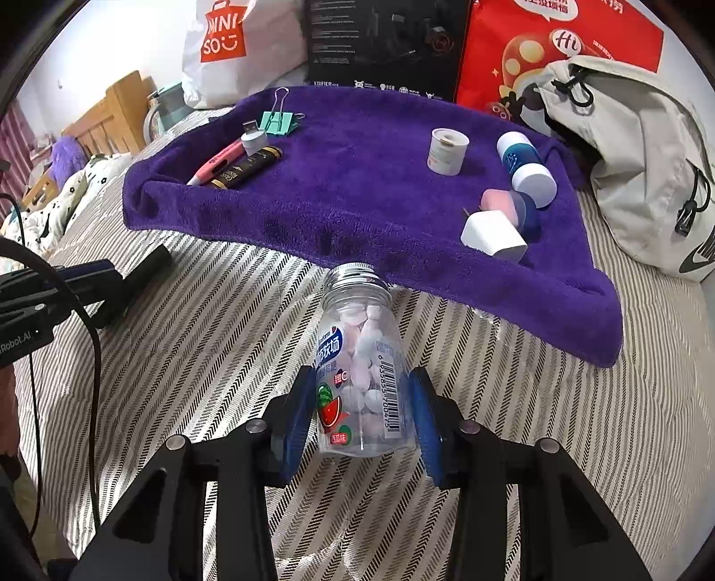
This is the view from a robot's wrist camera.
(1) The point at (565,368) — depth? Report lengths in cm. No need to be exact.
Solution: ~12 centimeters
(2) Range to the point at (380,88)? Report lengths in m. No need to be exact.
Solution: ~0.28 meters
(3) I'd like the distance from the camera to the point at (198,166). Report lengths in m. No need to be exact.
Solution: ~0.20 meters
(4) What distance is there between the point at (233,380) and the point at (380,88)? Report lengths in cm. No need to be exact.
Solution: ~37 centimeters
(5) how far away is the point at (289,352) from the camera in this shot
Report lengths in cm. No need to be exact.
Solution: ~13 centimeters
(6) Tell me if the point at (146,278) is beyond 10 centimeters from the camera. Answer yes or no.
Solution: yes
